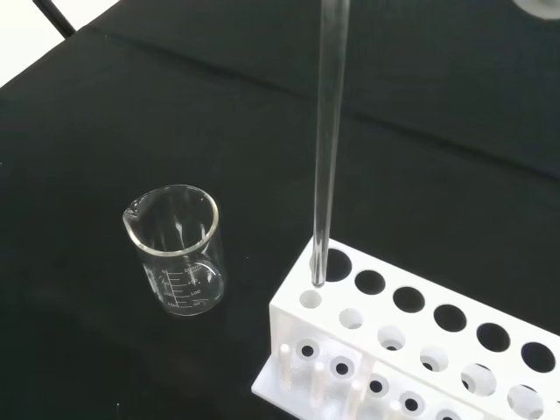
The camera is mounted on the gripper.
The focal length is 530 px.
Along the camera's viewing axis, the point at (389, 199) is 0.544 meters out.
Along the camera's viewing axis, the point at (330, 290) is 0.374 meters out.
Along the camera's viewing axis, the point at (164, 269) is 0.402 meters out.
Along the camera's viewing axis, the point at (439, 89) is 0.655 meters out.
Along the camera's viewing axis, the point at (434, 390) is 0.338 meters out.
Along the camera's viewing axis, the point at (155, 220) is 0.437 meters out.
